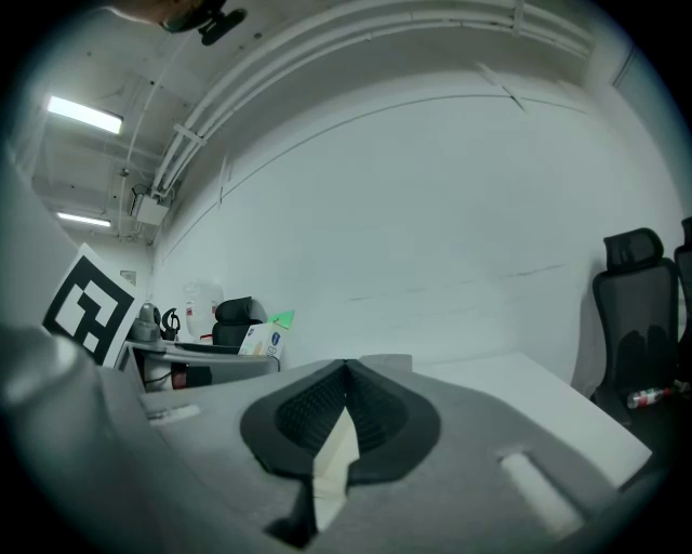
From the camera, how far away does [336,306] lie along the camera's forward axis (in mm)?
754

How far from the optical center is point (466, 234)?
56.4cm

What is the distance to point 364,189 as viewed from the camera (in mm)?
734

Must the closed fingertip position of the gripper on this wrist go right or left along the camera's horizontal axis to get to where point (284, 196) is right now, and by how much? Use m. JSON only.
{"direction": "left", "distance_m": 0.390}

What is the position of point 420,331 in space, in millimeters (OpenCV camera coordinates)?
(292, 218, 614)

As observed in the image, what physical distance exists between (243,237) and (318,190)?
66.1cm

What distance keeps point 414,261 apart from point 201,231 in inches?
81.22

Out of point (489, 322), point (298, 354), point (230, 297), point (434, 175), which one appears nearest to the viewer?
point (489, 322)

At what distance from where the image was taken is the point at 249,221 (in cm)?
104.4

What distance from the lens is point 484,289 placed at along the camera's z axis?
527 mm

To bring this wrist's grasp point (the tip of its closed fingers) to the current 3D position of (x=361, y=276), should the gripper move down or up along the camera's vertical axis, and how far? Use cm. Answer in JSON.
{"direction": "up", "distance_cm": 6.0}

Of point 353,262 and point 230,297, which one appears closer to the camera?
point 353,262

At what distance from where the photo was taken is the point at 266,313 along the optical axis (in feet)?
3.021

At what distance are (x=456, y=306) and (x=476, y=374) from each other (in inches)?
11.93

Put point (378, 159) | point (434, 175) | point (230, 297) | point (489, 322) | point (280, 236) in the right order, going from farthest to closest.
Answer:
point (230, 297), point (280, 236), point (378, 159), point (434, 175), point (489, 322)

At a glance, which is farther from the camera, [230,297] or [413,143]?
[230,297]

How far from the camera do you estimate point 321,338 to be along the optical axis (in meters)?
0.775

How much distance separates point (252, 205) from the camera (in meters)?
1.047

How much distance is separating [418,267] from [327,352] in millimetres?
580

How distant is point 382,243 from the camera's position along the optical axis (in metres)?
0.692

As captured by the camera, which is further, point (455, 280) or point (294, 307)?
point (294, 307)

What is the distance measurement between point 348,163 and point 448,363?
1063 mm

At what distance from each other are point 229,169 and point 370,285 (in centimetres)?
194.0

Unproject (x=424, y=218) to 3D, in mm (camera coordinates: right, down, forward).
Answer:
(322, -254, 630)

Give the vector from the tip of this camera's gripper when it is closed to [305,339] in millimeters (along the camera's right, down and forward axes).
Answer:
(-216, 268, 703)

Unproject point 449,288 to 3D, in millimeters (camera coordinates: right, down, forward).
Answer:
(399, 41, 582)

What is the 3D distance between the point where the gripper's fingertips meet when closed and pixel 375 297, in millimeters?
598
